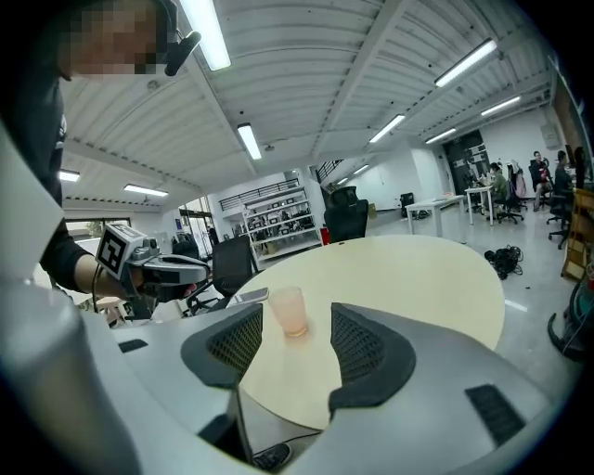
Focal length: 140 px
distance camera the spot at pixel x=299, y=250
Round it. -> 4.09 m
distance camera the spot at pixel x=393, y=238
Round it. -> 0.73 m
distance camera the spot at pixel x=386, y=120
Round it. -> 2.61 m
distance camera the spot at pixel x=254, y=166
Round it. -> 3.93 m
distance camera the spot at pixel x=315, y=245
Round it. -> 4.05 m
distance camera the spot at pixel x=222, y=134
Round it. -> 2.12 m
